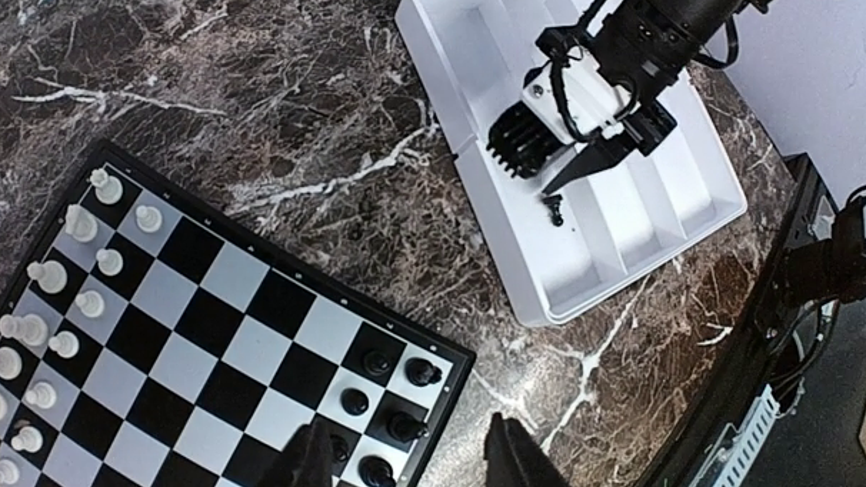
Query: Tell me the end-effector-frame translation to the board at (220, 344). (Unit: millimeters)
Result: Left: 106 millimeters; down: 105 millimeters; forward: 139 millimeters
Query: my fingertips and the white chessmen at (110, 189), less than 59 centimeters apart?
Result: Yep
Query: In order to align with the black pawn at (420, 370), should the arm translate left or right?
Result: Right
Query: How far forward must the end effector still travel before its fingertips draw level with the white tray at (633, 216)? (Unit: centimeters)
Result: Approximately 28.1 centimeters
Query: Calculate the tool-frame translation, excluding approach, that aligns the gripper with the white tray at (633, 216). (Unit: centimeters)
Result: Right: 19.8 centimeters; down: 9.6 centimeters
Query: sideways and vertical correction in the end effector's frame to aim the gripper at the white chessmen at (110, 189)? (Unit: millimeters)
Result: Left: 179 millimeters; down: 24 millimeters
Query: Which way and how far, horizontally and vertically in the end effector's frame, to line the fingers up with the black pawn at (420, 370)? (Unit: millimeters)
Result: Right: 11 millimeters; down: 133 millimeters
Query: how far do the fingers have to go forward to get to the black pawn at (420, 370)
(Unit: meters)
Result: Approximately 0.151 meters
